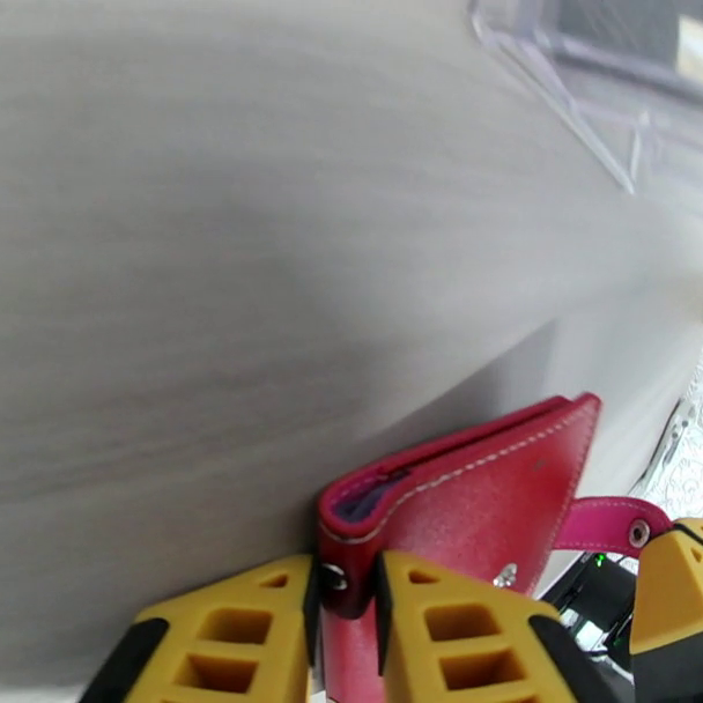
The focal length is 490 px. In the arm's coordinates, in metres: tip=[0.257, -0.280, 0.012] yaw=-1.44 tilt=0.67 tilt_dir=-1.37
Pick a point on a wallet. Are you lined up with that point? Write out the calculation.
Wallet: pixel (476, 501)
Where the gripper would land, going straight down: (339, 584)
Error right in the image ≈ 0.028 m
Error up in the image ≈ 0.013 m
Image right, in the arm's axes = (cos(yaw), sin(yaw)) = (cos(-1.44), sin(-1.44)) = (0.130, -0.991)
Image up, in the arm's axes = (-sin(yaw), cos(yaw)) = (0.991, 0.130)
Move = error right × image right + error up × image up = 0.028 × (0.130, -0.991) + 0.013 × (0.991, 0.130) = (0.017, -0.026) m
Goal = tip + move = (0.257, -0.280) + (0.017, -0.026) = (0.274, -0.306) m
Distance to move = √(0.017² + (-0.026)²) = 0.031 m
Lined up (within 0.02 m)? 0.031 ≥ 0.02, so no
